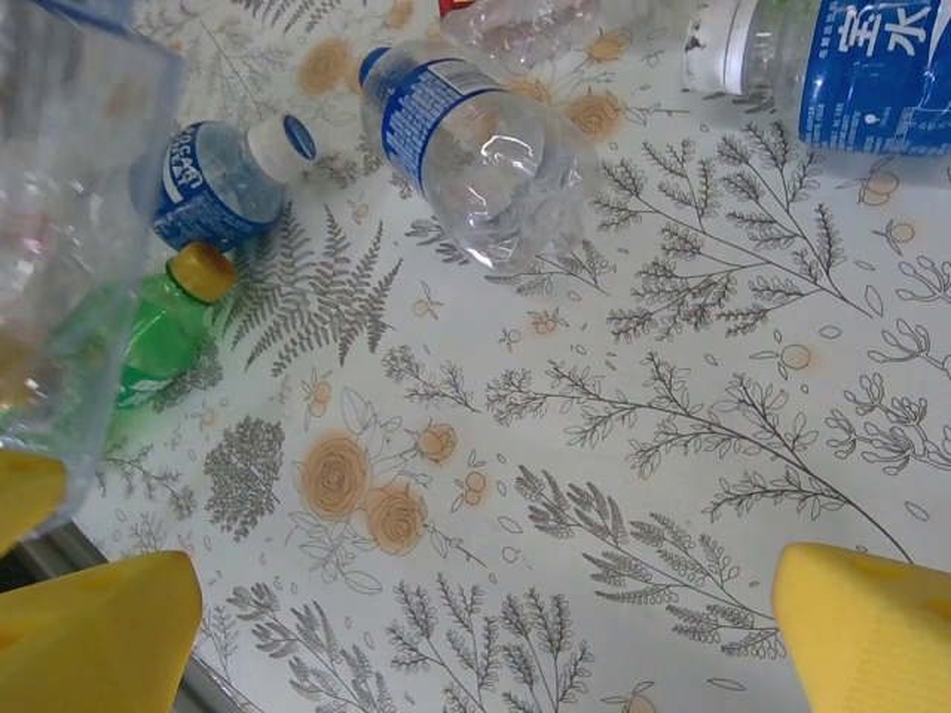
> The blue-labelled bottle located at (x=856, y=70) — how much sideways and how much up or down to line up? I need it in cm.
right by 11.0, up by 7.6
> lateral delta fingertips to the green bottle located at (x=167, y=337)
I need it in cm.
left by 16.2
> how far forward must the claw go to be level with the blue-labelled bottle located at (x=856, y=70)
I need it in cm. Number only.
11.7
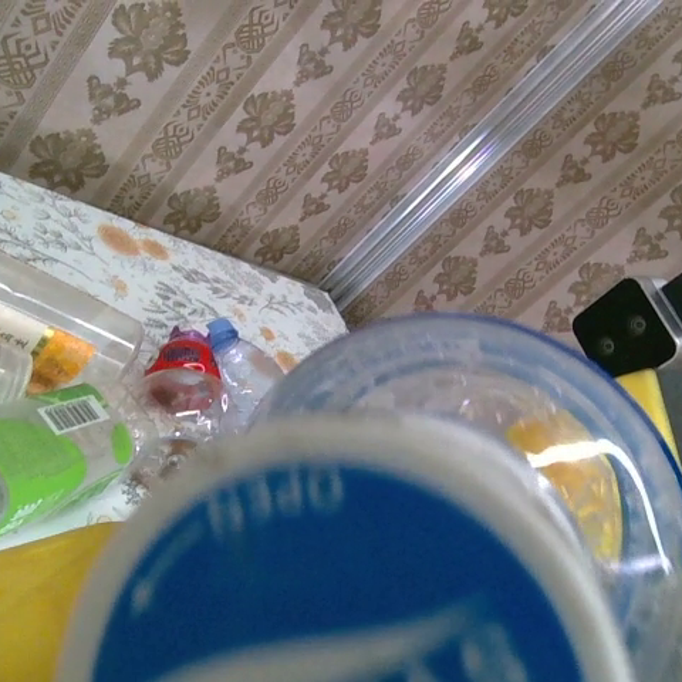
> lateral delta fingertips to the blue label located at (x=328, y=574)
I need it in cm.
left by 0.9
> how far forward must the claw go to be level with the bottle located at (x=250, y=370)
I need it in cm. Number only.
36.8
